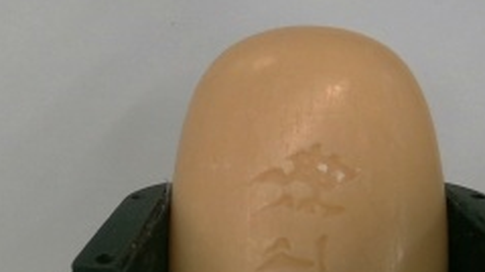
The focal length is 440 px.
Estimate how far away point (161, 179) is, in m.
0.159
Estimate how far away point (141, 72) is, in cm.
16.9
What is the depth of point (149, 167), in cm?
16.0
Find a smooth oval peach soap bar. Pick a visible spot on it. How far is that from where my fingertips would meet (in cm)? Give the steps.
Where the fingertips would meet: pixel (295, 214), depth ≈ 11.2 cm
Smooth oval peach soap bar: pixel (307, 270), depth ≈ 7.5 cm
Forward = object depth - fingertip depth = 7.5 - 11.2 = -3.7 cm
Right of the fingertips ≈ -0.2 cm
Down from the fingertips ≈ 0.7 cm
Total distance = √(forward² + right² + down²) = √((-3.7)² + (-0.2)² + 0.7²) = 3.8 cm
